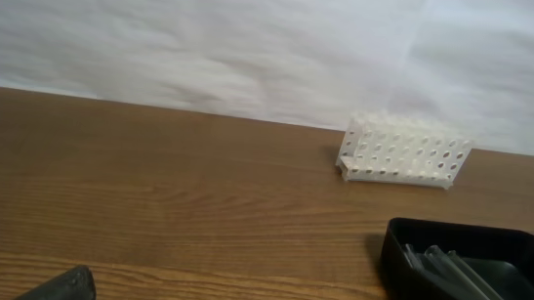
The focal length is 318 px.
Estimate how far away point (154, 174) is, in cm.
43.5
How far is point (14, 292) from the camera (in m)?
0.264
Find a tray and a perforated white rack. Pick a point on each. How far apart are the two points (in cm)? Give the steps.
Tray: at (399, 257), depth ≈ 30.7 cm
Perforated white rack: at (404, 154), depth ≈ 46.4 cm
Gap in the image plane ≈ 13.7 cm
Depth gap = 46.4 - 30.7 = 15.7 cm
Straight-line distance = √(gap in the image plane² + depth gap²) = √(13.7² + 15.7²) = 20.8 cm
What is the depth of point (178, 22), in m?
0.548
